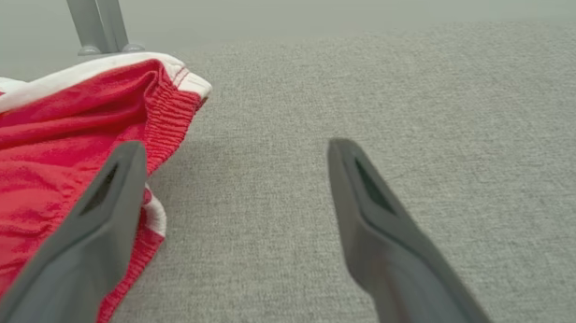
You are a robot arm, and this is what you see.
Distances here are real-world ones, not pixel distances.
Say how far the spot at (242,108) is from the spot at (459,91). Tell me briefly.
Around 13.0 centimeters.
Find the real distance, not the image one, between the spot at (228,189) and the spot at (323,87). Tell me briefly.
Best guess: 10.9 centimeters.
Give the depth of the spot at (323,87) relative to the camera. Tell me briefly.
It's roughly 29.8 centimeters from the lens.
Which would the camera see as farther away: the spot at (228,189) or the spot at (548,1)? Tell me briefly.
Probably the spot at (548,1).
